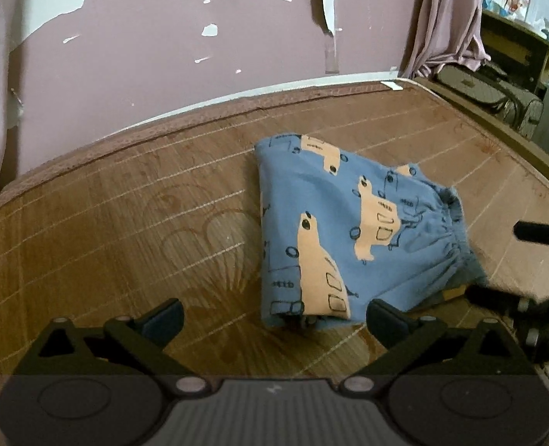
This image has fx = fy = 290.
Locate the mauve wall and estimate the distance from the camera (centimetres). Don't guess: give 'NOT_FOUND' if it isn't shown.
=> (179, 41), 36.5 centimeters
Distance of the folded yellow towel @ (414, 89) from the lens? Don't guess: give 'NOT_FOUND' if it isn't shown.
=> NOT_FOUND
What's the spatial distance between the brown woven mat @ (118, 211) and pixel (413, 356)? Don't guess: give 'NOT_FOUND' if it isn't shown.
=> approx 28.2 centimeters
